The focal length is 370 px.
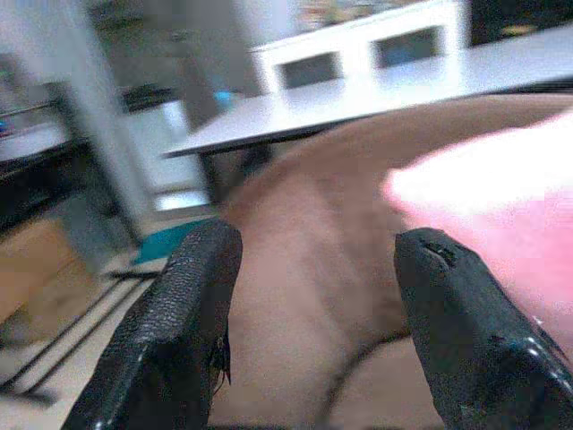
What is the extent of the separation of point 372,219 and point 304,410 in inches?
11.97

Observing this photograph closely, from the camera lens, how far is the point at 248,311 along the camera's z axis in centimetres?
46.8

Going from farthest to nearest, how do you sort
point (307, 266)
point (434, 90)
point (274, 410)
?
point (434, 90) → point (307, 266) → point (274, 410)

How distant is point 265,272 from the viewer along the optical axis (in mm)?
507

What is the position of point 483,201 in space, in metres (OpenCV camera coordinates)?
(0.145, -0.012, 0.273)

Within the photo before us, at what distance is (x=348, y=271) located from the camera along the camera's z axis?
0.592 metres

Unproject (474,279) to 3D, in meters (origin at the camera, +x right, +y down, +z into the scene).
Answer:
(0.034, 0.012, 0.068)

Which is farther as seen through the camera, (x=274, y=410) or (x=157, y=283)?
(x=274, y=410)

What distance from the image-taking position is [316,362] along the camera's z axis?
0.536 metres

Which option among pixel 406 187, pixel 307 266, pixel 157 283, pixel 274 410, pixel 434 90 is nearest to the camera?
pixel 157 283

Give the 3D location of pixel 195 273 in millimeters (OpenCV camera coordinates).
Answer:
(-18, 11, 67)

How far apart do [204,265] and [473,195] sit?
10.25 inches

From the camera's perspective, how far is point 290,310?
0.513 m

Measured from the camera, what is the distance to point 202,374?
2.68 inches

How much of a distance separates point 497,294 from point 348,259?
53.4 cm

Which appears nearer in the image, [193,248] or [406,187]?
[193,248]

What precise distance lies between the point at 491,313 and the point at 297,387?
0.482 metres

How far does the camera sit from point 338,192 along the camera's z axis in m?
0.603

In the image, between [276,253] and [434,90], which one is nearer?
[276,253]

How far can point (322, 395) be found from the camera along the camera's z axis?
540mm

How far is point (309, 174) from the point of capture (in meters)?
0.611

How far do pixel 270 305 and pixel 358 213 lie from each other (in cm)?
21.5
